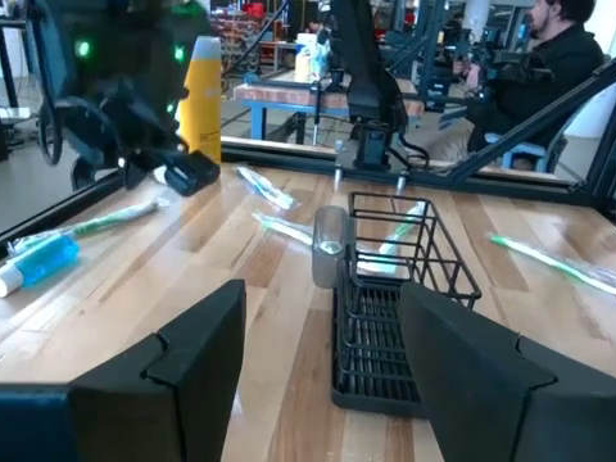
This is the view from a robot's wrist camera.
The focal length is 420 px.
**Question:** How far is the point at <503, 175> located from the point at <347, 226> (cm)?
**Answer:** around 59.0 cm

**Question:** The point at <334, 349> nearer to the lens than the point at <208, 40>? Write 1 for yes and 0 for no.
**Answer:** 1

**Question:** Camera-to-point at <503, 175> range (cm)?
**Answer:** around 79.6 cm

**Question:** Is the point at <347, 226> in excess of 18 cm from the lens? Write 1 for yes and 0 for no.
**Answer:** 1

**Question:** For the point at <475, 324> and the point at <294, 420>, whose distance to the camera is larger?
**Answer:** the point at <294, 420>

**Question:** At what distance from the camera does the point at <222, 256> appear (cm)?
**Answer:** around 44.5 cm

